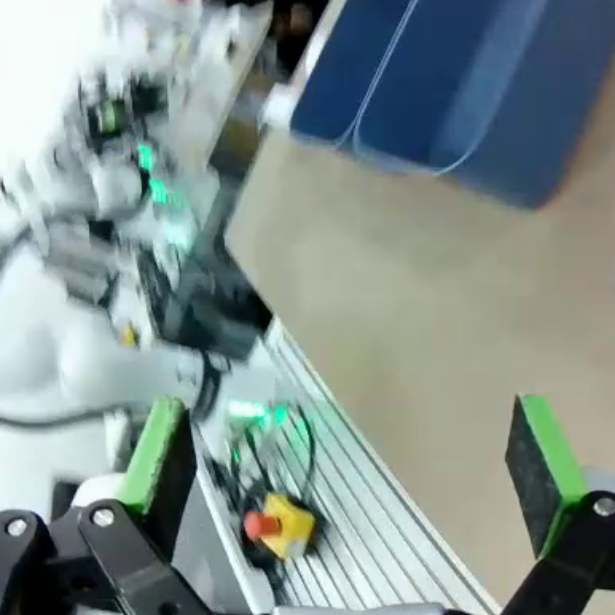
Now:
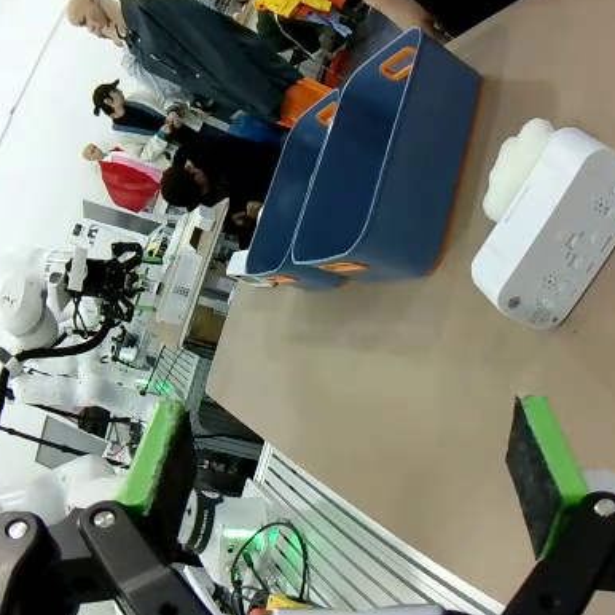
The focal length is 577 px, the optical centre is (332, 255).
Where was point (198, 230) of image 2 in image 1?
[234, 44]
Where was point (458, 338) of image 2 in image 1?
[565, 315]
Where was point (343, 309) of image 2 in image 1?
[407, 205]
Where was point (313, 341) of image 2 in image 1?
[362, 230]
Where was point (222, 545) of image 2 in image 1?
[225, 421]
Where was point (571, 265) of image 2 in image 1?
out of view
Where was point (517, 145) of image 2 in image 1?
out of view
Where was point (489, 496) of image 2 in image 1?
hidden
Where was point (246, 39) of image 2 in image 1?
out of view
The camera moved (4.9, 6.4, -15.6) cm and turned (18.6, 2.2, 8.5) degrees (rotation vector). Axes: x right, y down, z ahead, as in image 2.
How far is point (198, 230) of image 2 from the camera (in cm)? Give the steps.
Match in image 1: (234, 44)
Lens distortion: too large to triangulate
Estimated depth ≈ 226.0 cm
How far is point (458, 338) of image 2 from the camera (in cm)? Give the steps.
Match in image 1: (565, 315)
Lens distortion: too large to triangulate
Estimated depth ≈ 51.7 cm
